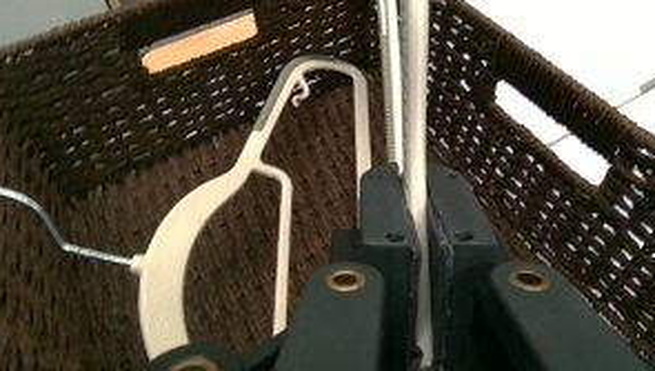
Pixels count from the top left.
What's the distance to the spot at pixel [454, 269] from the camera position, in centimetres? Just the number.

7.8

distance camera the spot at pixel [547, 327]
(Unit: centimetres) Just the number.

6.0

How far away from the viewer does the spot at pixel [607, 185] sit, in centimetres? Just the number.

22.5

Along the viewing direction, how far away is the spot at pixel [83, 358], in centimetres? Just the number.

24.9

